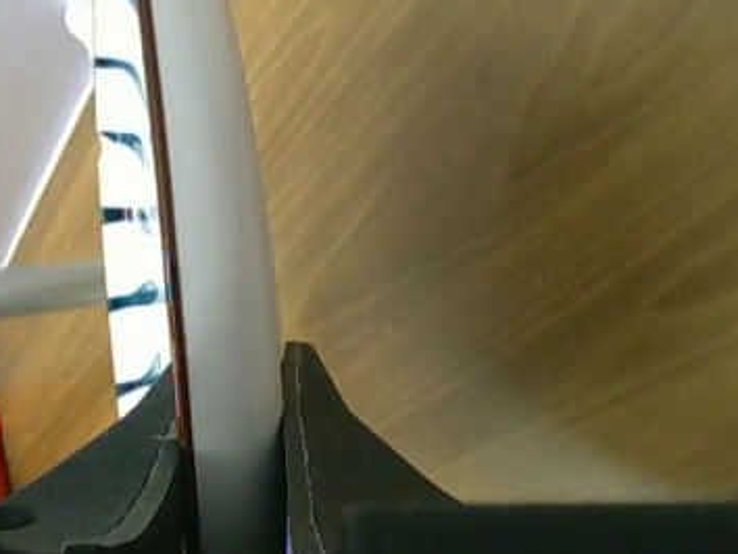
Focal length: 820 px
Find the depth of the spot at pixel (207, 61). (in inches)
4.0 in.

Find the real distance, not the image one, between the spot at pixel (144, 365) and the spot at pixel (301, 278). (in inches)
5.3 in.

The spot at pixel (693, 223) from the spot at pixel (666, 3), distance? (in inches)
2.3 in.

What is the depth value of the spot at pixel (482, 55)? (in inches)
10.6 in.

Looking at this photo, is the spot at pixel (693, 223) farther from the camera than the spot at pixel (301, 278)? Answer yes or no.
No.

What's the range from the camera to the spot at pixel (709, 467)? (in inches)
8.7 in.

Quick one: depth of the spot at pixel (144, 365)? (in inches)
9.0 in.

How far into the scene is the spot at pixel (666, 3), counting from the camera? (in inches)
8.7 in.

